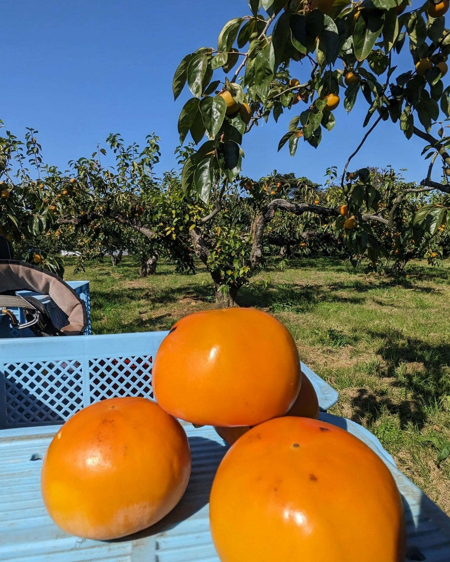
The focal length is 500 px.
What depth does the camera see the green leaf located at (281, 39) at?
a) 20.8 cm
b) 113.1 cm
c) 36.6 cm
d) 64.3 cm
Answer:
b) 113.1 cm
Report the depth value at the tree leaf located at (367, 32).
a) 120.9 cm
b) 252.3 cm
Answer:
a) 120.9 cm
Would you say the spot at pixel (302, 463) lies more than 40 cm from where the camera is?
a) Yes
b) No
Answer:
a) Yes
How far off is the tree leaf located at (367, 32) from the spot at pixel (93, 372)?
a) 127.5 cm
b) 232.0 cm
Answer:
a) 127.5 cm
distance camera the spot at pixel (142, 455)
a) 183.9 cm
b) 93.3 cm
c) 47.4 cm
d) 362.3 cm
Answer:
b) 93.3 cm
Now find how far the green leaf located at (281, 39) is from the spot at pixel (195, 394).
a) 36.6 cm
b) 80.1 cm
Answer:
b) 80.1 cm
whats closer to the camera the spot at pixel (93, 372) or the spot at pixel (195, 394)
a) the spot at pixel (195, 394)
b) the spot at pixel (93, 372)
Answer:
a) the spot at pixel (195, 394)
Please estimate how far the spot at pixel (302, 463) lies from the spot at pixel (142, 455).
a) 17.7 cm
b) 30.8 cm
Answer:
b) 30.8 cm
